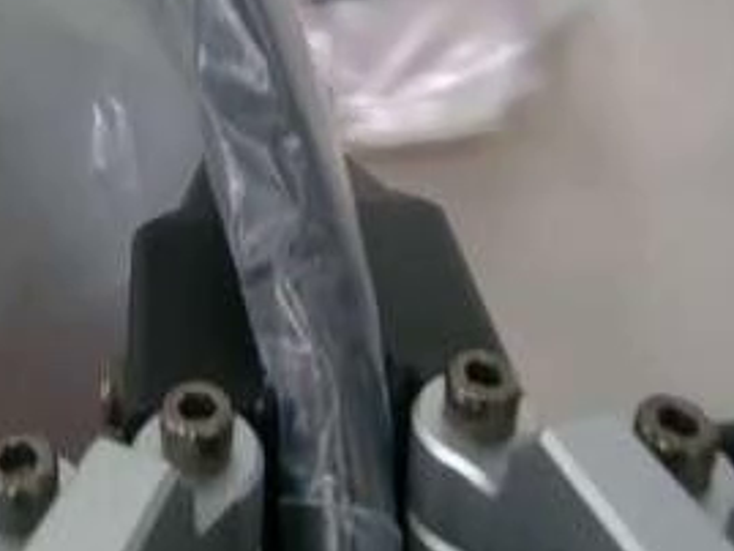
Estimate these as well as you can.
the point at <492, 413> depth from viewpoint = 94 mm.
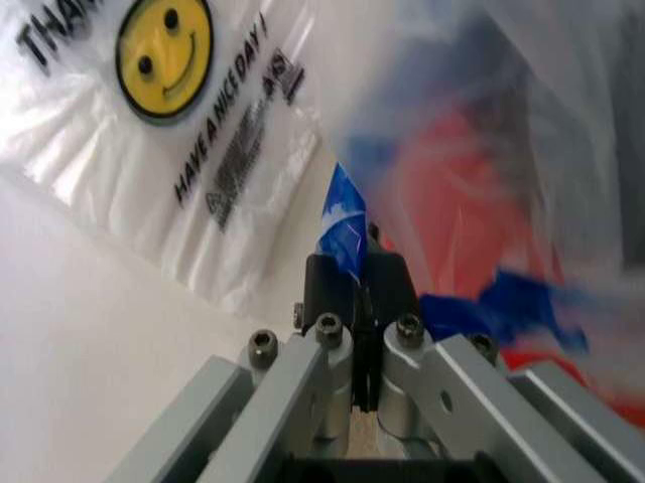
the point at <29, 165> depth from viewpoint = 290 mm.
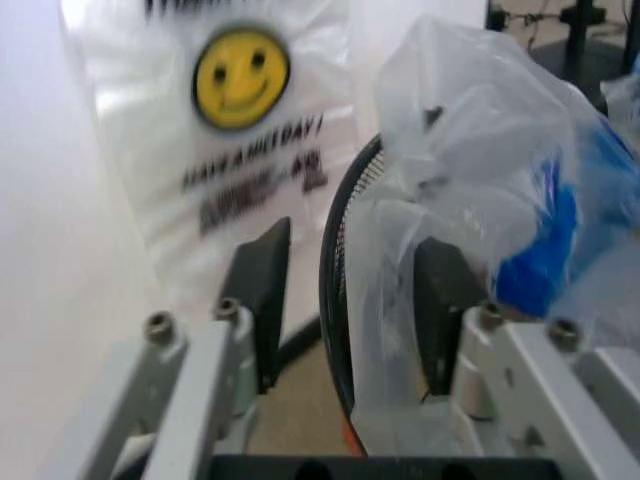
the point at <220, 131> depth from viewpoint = 394 mm.
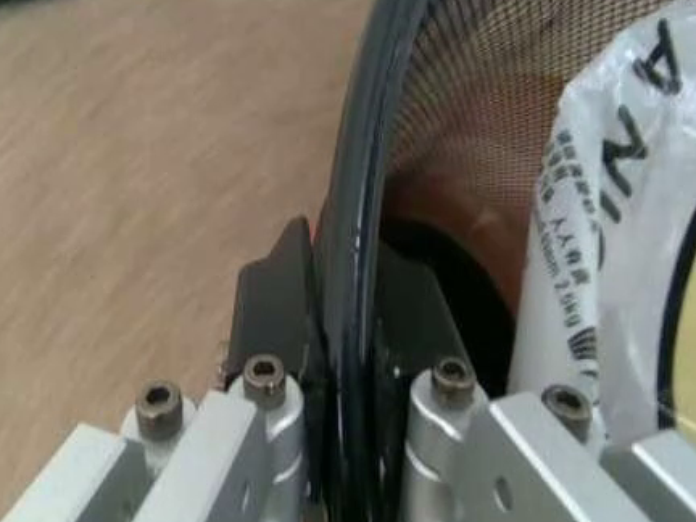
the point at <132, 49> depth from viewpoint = 349 mm.
